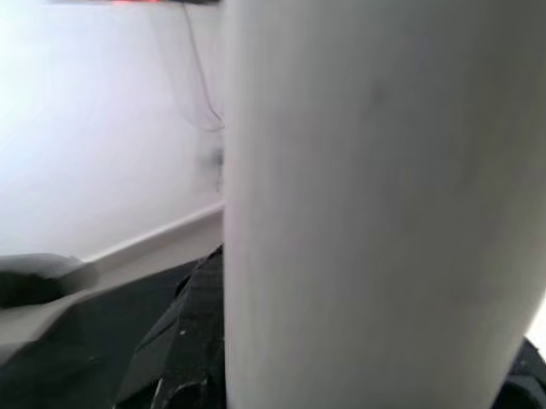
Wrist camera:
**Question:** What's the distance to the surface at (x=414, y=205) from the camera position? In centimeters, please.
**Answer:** The depth is 4.8cm.

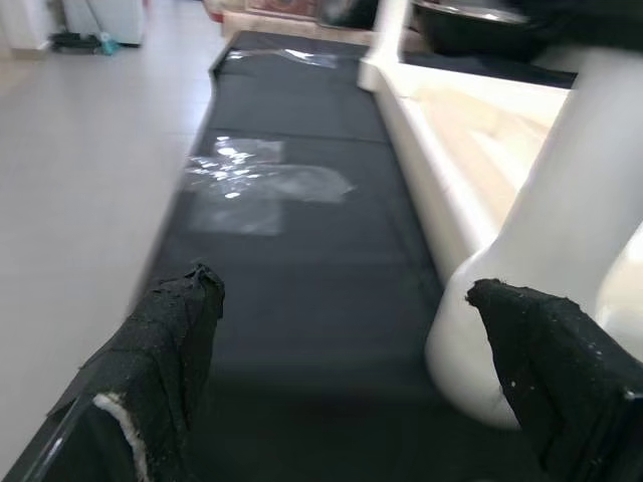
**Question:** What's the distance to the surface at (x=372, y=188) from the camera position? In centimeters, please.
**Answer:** The depth is 31.9cm.

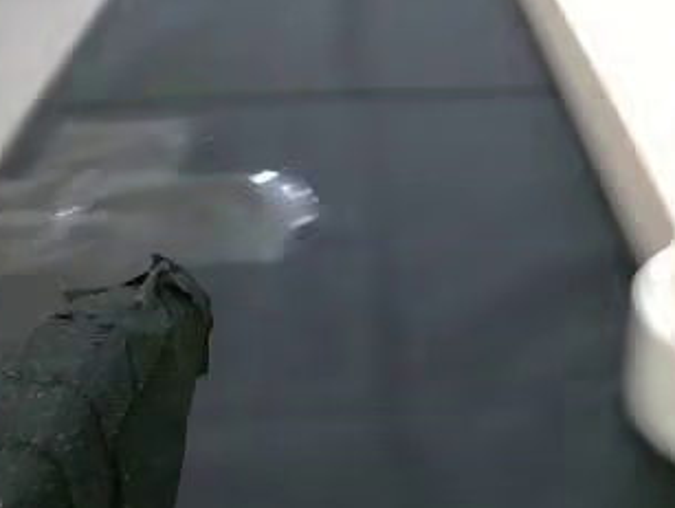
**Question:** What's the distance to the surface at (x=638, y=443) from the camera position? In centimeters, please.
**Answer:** The depth is 21.4cm.

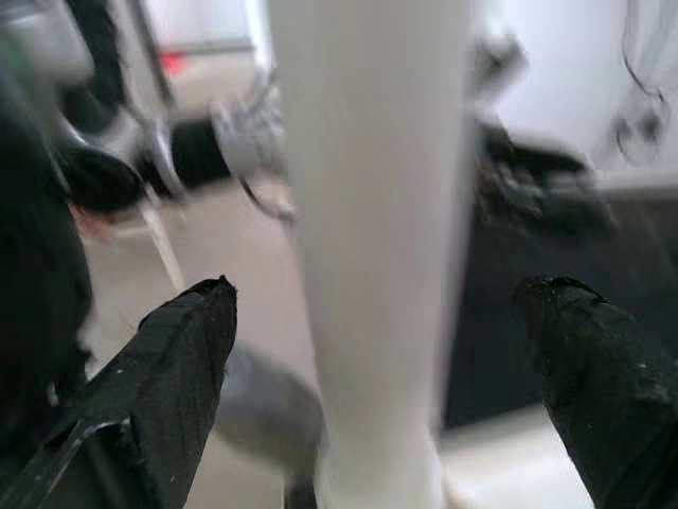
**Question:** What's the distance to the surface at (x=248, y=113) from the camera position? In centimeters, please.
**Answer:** The depth is 29.5cm.

